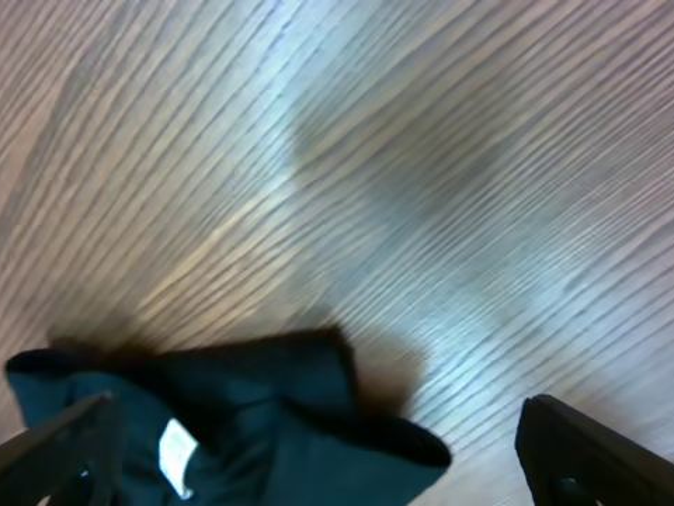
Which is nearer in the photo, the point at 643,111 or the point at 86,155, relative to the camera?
the point at 643,111

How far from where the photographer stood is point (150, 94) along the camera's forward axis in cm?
25.1

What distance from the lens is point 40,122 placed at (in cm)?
26.0

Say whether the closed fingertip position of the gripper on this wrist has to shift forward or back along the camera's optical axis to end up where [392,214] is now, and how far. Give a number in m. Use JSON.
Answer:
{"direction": "forward", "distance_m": 0.173}

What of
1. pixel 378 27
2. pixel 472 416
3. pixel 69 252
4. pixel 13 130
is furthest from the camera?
pixel 472 416

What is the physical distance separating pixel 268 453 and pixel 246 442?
0.017 m

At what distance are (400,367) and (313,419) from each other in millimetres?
69

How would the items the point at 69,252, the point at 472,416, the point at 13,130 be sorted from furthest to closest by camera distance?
the point at 472,416 → the point at 69,252 → the point at 13,130

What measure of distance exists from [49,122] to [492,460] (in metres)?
0.364

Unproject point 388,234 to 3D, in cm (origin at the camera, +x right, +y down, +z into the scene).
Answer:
(3.0, -1.1, 27.2)

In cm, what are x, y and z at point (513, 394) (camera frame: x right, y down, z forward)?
(11.7, 9.4, 30.7)

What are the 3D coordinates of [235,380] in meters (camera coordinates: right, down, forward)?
(-0.070, 0.088, 0.313)

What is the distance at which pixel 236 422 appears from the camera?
0.313 m

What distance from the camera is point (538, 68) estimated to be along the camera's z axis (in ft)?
0.773

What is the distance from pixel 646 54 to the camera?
0.231 meters

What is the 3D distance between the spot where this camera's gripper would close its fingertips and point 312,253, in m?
0.188

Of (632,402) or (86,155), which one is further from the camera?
(632,402)

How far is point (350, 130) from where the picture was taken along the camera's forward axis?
0.252 meters

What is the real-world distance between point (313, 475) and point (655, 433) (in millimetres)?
230

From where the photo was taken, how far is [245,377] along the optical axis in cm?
31.2

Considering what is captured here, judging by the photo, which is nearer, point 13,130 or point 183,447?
point 13,130

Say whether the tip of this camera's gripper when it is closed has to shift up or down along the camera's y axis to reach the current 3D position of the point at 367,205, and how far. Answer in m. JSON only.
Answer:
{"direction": "up", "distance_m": 0.062}

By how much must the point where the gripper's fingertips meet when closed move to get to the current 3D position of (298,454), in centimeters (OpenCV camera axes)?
(-2.2, 10.1, 21.0)

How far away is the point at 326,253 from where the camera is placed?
0.914 feet

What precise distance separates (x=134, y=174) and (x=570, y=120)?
248mm

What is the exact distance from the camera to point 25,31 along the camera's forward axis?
242mm

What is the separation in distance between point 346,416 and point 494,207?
0.555 feet
